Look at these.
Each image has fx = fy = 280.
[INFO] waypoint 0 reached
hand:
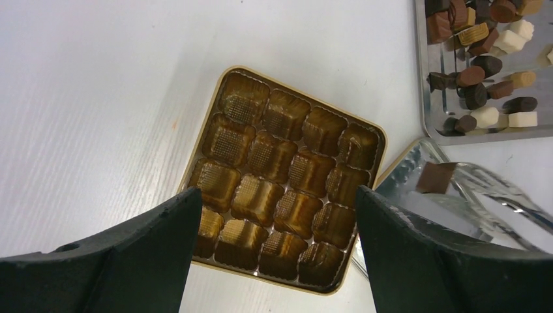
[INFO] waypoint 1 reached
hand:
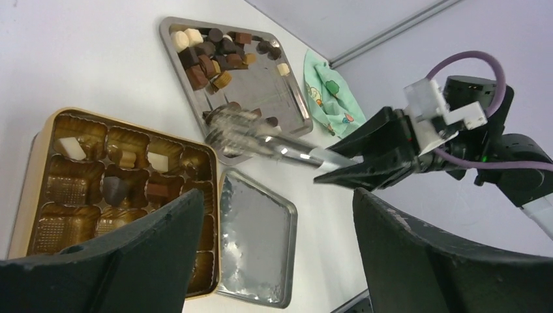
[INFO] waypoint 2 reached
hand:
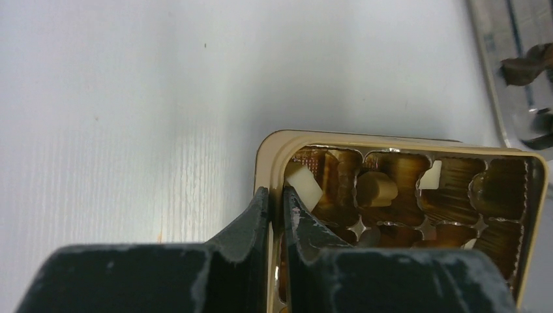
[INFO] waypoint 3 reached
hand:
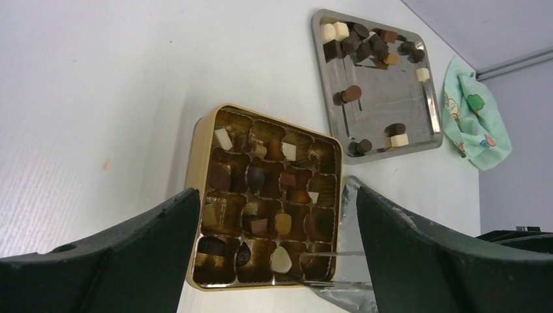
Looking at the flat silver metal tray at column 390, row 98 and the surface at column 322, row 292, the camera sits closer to the surface at column 322, row 292.
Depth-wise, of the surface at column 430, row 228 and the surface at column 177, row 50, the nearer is the surface at column 430, row 228.
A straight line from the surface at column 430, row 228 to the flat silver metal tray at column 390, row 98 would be 0.510 metres long.
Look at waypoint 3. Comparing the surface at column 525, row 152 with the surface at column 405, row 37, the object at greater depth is the surface at column 525, row 152.
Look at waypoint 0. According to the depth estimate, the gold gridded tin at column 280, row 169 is 0.309 metres from the camera.
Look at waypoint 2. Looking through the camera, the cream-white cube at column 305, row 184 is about 0.161 metres away.
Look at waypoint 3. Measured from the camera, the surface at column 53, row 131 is 0.245 metres away.
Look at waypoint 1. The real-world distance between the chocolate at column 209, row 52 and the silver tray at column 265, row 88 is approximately 0.164 metres.
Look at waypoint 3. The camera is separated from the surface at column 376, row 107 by 0.518 metres.
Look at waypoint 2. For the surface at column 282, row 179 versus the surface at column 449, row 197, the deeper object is the surface at column 449, row 197.
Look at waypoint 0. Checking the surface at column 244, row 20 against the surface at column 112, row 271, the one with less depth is the surface at column 112, row 271.
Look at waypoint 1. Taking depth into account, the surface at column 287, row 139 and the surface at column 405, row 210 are 0.675 metres apart.
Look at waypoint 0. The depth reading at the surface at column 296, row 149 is 0.308 metres.
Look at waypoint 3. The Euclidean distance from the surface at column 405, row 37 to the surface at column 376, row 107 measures 0.209 metres.
